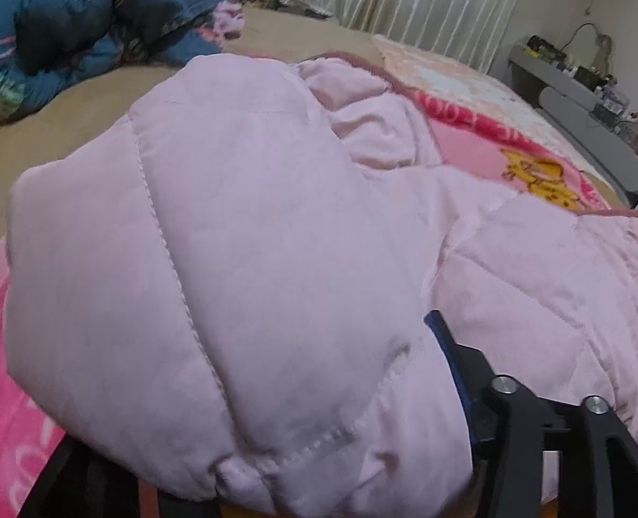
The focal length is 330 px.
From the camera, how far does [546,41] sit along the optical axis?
1940 mm

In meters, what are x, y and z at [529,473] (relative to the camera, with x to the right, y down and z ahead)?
(0.039, 0.043, 0.044)

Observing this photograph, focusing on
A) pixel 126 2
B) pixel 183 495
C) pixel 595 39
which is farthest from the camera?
pixel 595 39

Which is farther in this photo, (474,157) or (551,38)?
(551,38)

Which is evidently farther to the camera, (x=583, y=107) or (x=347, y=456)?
(x=583, y=107)

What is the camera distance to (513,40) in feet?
6.65

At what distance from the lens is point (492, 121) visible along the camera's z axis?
0.58 meters

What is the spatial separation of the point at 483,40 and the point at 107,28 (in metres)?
2.73

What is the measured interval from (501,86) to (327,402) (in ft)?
5.55

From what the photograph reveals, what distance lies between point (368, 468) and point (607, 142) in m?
2.05

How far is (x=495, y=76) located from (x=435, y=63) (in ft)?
5.71

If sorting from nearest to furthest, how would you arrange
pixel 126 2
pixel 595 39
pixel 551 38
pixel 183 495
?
pixel 183 495
pixel 126 2
pixel 595 39
pixel 551 38

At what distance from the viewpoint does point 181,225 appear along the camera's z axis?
0.228ft

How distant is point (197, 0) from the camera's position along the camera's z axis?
530 mm

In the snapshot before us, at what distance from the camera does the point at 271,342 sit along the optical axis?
64mm

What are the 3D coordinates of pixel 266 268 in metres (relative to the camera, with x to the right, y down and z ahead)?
(-0.011, 0.002, 0.070)

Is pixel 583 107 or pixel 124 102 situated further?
pixel 583 107

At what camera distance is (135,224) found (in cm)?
6.7

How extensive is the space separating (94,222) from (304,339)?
56 millimetres

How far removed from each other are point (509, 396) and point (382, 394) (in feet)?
0.10

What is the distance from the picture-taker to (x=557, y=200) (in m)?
0.49

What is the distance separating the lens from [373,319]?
0.245 feet

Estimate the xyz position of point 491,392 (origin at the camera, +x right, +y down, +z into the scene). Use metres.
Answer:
(0.041, 0.033, 0.068)
